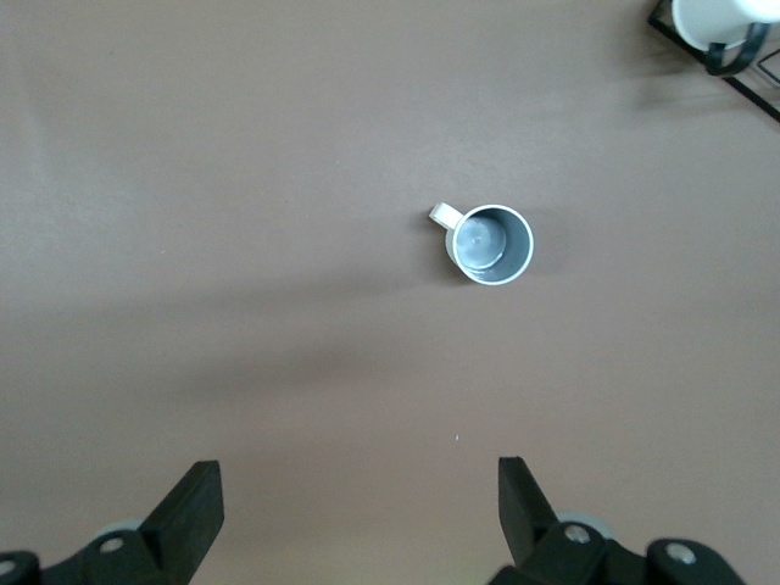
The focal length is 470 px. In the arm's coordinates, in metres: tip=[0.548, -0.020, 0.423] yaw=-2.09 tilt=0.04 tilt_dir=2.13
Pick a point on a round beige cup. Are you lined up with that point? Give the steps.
Round beige cup: pixel (491, 241)
Where the gripper would land: (387, 291)
Gap right in the image ≈ 0.126 m
Gap up in the image ≈ 0.059 m
Image right, in the arm's axes = (cos(yaw), sin(yaw)) = (cos(-2.09), sin(-2.09)) = (-0.496, -0.868)
Image up, in the arm's axes = (-sin(yaw), cos(yaw)) = (0.868, -0.496)
Move = gap right * image right + gap up * image up = 0.126 * (-0.496, -0.868) + 0.059 * (0.868, -0.496) = (-0.011, -0.139) m
Target = tip + move = (0.548, -0.020) + (-0.011, -0.139) = (0.537, -0.159) m
Length of the move = sqrt((-0.011)^2 + (-0.139)^2) = 0.139 m
Lined up (within 0.02 m)? 0.139 >= 0.02, so no
